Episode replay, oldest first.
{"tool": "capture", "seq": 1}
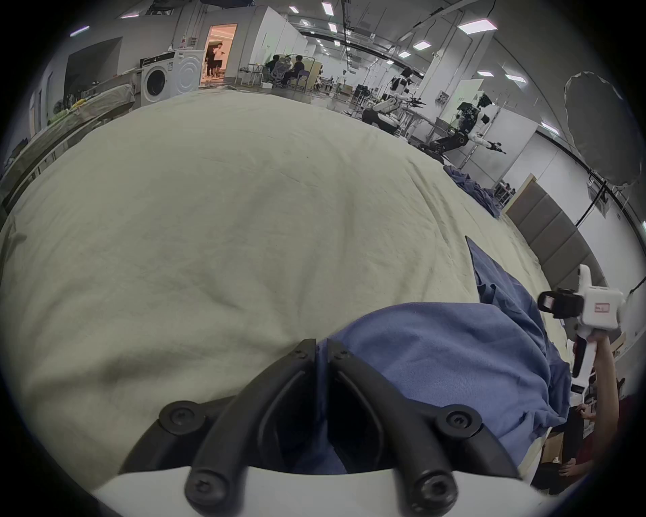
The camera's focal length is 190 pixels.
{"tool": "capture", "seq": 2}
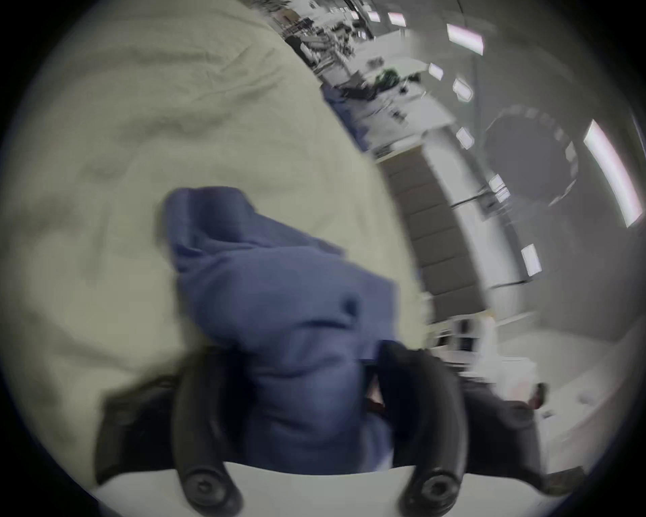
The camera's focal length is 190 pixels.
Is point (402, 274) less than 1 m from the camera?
yes
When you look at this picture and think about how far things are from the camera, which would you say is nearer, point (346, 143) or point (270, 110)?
point (270, 110)
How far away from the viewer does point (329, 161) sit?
approx. 0.319 m
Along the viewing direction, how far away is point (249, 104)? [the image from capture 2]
approx. 0.146 m
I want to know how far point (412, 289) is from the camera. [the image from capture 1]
approx. 0.149 m
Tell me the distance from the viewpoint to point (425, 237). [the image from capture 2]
approx. 0.978 m
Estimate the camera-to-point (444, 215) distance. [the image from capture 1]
approx. 0.292 m
